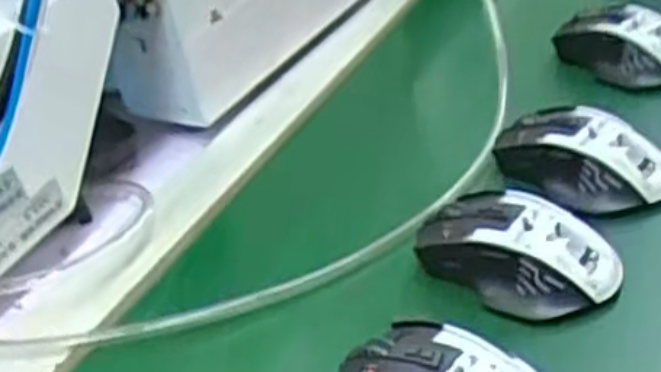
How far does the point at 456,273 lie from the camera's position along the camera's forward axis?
521mm

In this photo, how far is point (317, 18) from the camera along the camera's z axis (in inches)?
34.95

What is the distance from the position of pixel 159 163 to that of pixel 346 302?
228 mm

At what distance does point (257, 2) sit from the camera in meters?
0.802

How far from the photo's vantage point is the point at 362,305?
542mm

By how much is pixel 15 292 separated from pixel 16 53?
0.176 meters

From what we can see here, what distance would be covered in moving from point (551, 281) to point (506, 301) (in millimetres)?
28

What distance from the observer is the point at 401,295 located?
0.543 metres

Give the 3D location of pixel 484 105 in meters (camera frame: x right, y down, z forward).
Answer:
(0.132, -0.069, 0.790)

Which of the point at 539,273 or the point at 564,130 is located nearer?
the point at 539,273

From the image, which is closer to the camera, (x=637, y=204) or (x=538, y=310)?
(x=538, y=310)

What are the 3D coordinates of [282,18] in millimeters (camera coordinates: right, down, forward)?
(-43, -153, 850)

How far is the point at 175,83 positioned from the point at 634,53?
0.345 metres

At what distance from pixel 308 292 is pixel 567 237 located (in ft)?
0.496

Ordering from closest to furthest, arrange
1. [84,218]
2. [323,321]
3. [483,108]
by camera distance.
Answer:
1. [323,321]
2. [84,218]
3. [483,108]

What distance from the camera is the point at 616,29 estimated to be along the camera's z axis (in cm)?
68.9

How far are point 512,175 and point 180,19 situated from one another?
37.3 centimetres

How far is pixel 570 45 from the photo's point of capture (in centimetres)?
71.2

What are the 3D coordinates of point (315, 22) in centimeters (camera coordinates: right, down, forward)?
(-1.4, -15.8, 89.7)

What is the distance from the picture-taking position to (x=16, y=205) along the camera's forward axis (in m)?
0.560

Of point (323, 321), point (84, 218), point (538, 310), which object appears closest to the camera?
point (538, 310)

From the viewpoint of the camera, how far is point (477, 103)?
0.789 m

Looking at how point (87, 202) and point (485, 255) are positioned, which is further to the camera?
point (87, 202)
